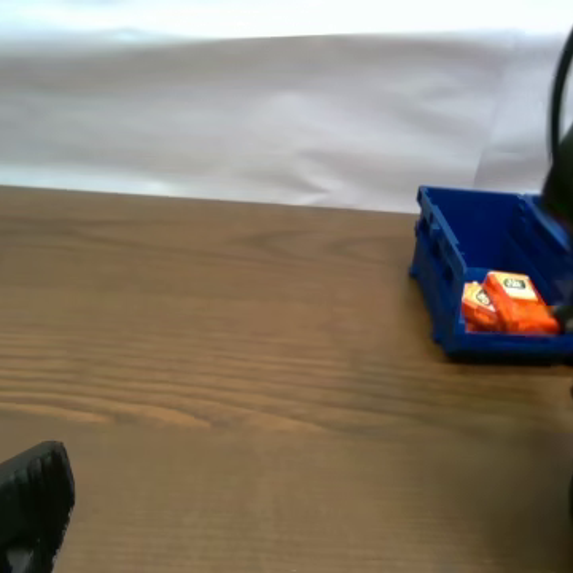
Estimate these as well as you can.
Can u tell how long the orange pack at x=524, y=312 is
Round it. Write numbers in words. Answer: Six centimetres
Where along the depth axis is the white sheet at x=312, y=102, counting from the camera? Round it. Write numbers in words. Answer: Fifty-four centimetres
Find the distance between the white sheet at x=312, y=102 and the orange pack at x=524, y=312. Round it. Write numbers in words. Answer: Thirty-one centimetres
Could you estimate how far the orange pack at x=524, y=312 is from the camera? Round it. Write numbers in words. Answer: Thirty-eight centimetres
